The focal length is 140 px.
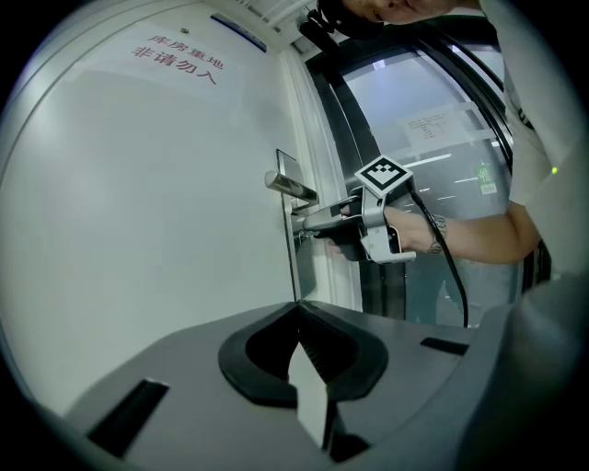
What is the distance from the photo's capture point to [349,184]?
65.2 centimetres

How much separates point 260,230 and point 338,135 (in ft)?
2.513

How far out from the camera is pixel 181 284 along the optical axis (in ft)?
0.389

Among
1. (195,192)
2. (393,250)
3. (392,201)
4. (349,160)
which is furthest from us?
(349,160)

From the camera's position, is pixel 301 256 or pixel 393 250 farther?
pixel 301 256

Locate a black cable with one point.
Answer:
[454,269]

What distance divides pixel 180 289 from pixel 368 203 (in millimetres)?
249

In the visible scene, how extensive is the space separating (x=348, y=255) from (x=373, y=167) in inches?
5.98

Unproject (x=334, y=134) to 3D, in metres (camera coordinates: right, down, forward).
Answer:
(0.217, -0.565, 0.671)

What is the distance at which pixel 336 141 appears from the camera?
0.669 meters

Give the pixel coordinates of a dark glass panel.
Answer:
[433,137]

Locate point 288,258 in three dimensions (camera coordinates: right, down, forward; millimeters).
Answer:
(-14, 44, 259)

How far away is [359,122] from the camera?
625mm

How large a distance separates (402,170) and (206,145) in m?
0.282

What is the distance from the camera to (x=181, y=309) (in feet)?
0.366

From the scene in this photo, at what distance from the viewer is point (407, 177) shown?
15.3cm

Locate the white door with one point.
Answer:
(157,211)

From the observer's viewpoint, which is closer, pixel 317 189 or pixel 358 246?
pixel 358 246

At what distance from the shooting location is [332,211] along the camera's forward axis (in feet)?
0.727

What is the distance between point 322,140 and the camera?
1.287 ft
